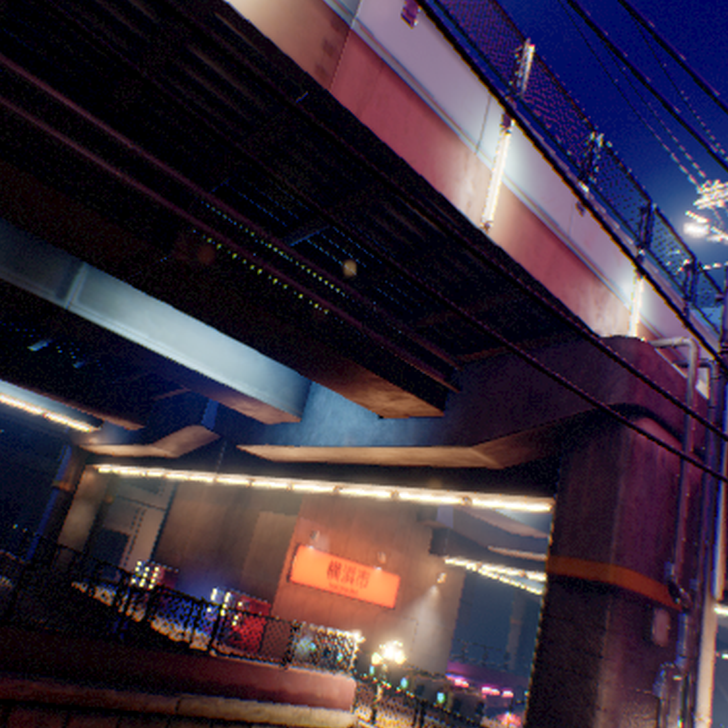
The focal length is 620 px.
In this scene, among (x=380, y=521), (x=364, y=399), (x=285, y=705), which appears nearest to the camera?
(x=364, y=399)

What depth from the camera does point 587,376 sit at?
1202 centimetres

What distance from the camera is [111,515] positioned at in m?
45.8

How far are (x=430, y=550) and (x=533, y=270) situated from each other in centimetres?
2430

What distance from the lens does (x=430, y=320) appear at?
13026mm

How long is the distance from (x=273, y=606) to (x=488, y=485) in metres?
15.2

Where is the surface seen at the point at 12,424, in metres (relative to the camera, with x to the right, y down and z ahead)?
(-24.53, 4.32, 42.03)

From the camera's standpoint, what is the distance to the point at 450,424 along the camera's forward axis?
14.0 m

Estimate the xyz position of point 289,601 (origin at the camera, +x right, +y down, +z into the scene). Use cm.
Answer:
(-324, 1031, 2632)

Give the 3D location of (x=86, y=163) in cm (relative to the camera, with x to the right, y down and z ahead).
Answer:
(-407, -291, 901)

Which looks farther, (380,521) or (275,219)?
(380,521)

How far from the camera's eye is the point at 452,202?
31.5 feet

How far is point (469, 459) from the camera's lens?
14311 mm

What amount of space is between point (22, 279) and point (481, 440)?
10609 mm

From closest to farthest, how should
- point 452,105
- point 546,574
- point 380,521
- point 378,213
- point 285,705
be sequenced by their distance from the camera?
point 452,105, point 378,213, point 546,574, point 285,705, point 380,521

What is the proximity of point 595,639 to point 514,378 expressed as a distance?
5211 mm

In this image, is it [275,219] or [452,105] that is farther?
[275,219]

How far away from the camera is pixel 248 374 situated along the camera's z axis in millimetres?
17154

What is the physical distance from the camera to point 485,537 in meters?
28.7

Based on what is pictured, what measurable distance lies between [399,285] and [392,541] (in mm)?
21020

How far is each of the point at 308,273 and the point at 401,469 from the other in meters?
6.76

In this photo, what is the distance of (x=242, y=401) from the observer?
17984mm
